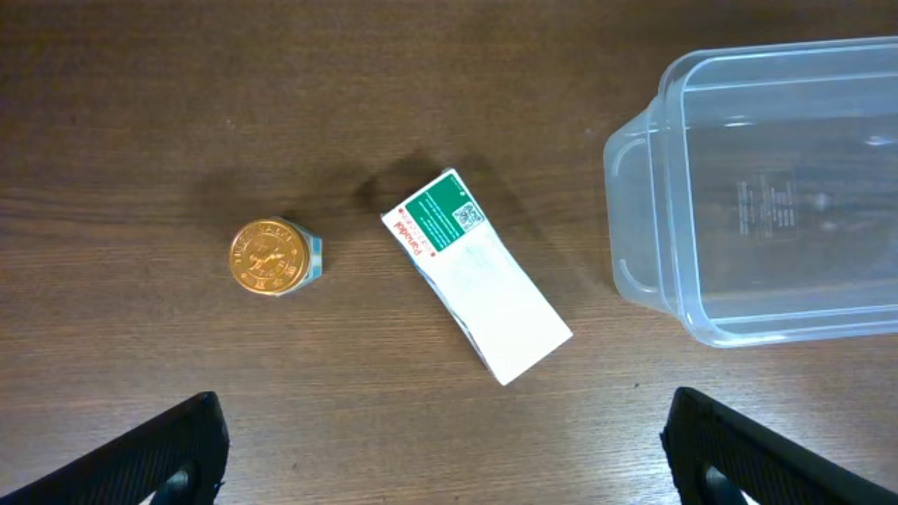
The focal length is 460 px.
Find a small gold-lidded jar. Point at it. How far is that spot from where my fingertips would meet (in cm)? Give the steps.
Where the fingertips would meet: at (446, 414), depth: about 9.5 cm
Small gold-lidded jar: at (275, 250), depth: about 23.3 cm
Forward = object depth - fingertip depth = 23.3 - 9.5 = 13.8 cm
Right of the fingertips: about -8.9 cm
Down from the fingertips: about -3.5 cm
Distance = sqrt(forward^2 + right^2 + down^2) = sqrt(13.8^2 + (-8.9)^2 + (-3.5)^2) = 16.8 cm
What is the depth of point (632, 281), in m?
0.272
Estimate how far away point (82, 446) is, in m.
0.274
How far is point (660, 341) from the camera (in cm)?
30.2
